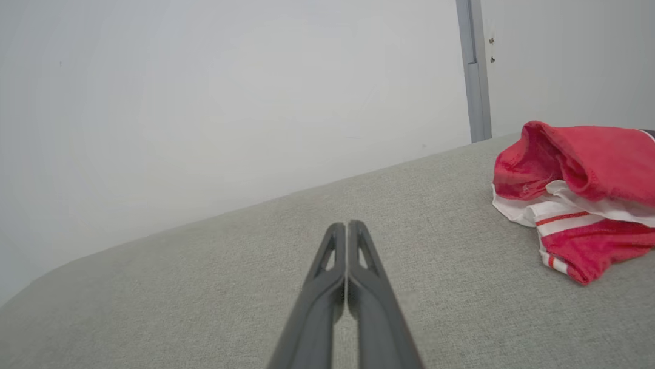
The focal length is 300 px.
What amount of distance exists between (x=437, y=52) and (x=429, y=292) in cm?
52.1

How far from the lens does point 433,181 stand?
39.4 centimetres

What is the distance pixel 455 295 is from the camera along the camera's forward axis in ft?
0.756

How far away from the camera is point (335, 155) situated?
69.0 cm

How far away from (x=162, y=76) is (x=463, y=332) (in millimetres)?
688

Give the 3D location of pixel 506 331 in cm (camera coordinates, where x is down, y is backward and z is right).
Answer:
(10.2, -19.4, 12.4)

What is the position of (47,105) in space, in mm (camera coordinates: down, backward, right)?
(-170, -658, -600)

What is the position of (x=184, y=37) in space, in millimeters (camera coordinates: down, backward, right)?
(-283, -602, -276)

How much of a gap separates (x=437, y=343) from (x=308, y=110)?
53.7cm

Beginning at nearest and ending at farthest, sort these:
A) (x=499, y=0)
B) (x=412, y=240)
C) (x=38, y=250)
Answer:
(x=412, y=240) → (x=499, y=0) → (x=38, y=250)

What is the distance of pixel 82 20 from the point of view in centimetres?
59.1

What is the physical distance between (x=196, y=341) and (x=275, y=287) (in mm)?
86

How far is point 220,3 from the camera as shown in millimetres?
577

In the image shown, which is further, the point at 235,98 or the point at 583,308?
the point at 235,98

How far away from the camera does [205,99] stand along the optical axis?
64.8 cm

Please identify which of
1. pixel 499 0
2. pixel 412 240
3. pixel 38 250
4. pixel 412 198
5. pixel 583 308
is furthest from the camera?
pixel 38 250

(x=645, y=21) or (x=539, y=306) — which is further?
(x=645, y=21)

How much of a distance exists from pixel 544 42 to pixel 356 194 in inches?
22.86

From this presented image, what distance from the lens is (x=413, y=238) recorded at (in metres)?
0.302

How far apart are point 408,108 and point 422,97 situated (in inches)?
1.42

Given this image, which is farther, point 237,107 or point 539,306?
point 237,107

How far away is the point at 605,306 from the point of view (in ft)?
0.611

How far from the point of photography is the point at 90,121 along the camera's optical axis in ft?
2.203
